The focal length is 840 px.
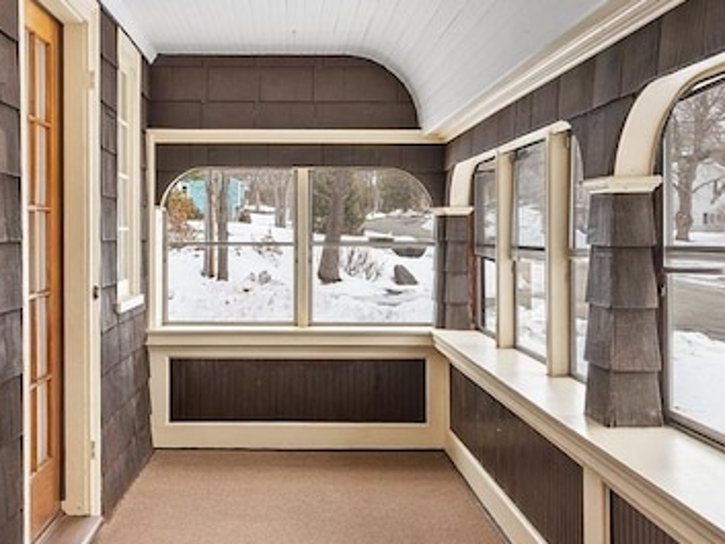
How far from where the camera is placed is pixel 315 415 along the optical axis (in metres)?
5.66

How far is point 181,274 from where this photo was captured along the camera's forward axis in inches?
228

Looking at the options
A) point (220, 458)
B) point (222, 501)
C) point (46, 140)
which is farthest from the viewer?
point (220, 458)

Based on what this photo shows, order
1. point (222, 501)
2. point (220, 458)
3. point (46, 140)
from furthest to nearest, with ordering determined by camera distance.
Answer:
point (220, 458)
point (222, 501)
point (46, 140)

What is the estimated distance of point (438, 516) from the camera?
4350 millimetres

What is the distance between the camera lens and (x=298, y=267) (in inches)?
228

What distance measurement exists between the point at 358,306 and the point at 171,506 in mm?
2008

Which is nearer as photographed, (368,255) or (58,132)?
(58,132)

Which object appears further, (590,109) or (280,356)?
(280,356)

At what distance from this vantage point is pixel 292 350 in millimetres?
5623

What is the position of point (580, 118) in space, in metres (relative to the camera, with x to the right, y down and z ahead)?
(0.82, -0.58, 3.20)

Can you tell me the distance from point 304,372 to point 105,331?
5.97ft

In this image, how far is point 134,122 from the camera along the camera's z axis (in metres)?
5.01

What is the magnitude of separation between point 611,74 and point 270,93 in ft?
10.4

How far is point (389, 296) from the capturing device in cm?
590

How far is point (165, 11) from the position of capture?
451cm

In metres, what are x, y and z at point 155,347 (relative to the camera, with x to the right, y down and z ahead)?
(-1.36, 0.50, 5.51)

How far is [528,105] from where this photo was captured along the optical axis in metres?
3.89

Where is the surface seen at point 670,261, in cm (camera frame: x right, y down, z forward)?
(101, -4, 280)

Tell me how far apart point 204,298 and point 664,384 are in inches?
142

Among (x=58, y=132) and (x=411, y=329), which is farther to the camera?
(x=411, y=329)

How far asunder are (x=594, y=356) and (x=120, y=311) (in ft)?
8.42

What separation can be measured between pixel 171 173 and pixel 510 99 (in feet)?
8.37
